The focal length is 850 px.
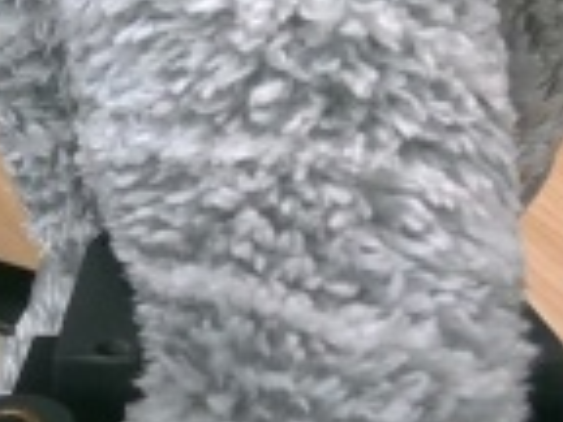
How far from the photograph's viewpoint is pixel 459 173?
75 millimetres

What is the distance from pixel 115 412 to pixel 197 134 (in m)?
0.026

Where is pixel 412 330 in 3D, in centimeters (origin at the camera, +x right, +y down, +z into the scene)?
(1.1, 1.0, 7.1)

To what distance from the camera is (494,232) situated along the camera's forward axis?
0.075m

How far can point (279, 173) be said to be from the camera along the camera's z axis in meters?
0.072

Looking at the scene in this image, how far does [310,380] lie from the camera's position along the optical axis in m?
0.070

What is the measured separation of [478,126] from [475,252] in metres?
0.011

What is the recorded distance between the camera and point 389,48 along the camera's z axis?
0.243 feet

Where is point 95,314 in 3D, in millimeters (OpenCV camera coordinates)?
(-18, 10, 82)

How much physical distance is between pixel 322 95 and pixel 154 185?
16 millimetres

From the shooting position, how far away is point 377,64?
0.242ft

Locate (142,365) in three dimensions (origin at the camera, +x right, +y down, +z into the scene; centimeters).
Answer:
(-1.3, 1.4, 7.5)

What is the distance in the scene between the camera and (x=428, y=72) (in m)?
0.075

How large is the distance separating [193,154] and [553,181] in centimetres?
39.6

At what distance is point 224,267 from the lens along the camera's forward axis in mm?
72

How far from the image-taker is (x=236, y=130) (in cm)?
7.3
